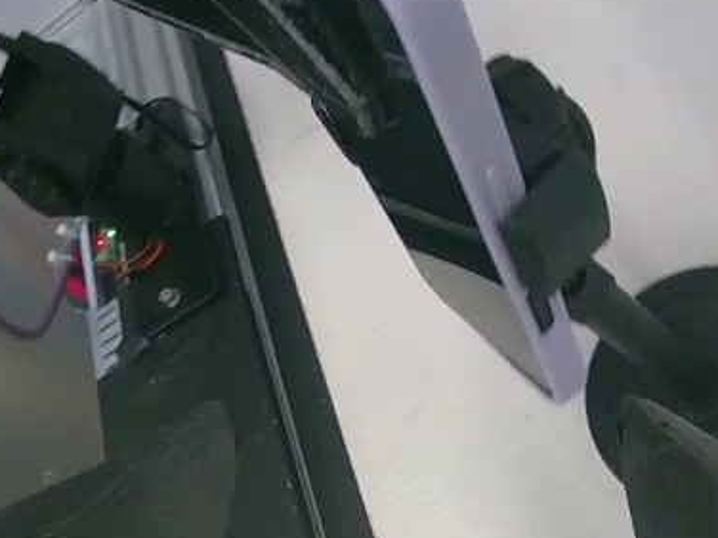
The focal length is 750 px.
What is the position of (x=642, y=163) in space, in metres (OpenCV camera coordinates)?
(0.149, -0.055, 0.382)

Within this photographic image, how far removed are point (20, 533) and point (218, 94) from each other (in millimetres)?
541

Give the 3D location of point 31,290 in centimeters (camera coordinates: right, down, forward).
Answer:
(-25.5, 1.9, 61.1)

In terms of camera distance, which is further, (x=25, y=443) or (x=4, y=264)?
(x=4, y=264)

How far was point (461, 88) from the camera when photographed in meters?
0.132

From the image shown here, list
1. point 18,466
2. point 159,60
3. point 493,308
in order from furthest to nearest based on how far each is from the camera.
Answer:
point 159,60
point 18,466
point 493,308

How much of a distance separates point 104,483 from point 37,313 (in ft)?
1.760

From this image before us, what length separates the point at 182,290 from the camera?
50.6cm

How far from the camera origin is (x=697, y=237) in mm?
350

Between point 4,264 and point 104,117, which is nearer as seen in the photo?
point 104,117

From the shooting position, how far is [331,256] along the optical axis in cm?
46.9

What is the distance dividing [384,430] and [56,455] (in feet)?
0.831

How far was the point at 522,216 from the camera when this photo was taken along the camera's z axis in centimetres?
15.1

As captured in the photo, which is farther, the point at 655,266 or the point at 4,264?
the point at 4,264

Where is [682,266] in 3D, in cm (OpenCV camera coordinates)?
(15.7, -0.2, 34.8)

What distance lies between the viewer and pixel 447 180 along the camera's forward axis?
15.7 centimetres

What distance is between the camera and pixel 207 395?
468mm

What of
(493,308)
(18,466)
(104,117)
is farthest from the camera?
(18,466)

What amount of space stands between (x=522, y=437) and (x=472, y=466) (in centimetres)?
2.9

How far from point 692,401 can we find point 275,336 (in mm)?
253

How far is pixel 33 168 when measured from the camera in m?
0.454

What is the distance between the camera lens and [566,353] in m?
0.191

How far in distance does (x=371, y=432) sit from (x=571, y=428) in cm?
11.2
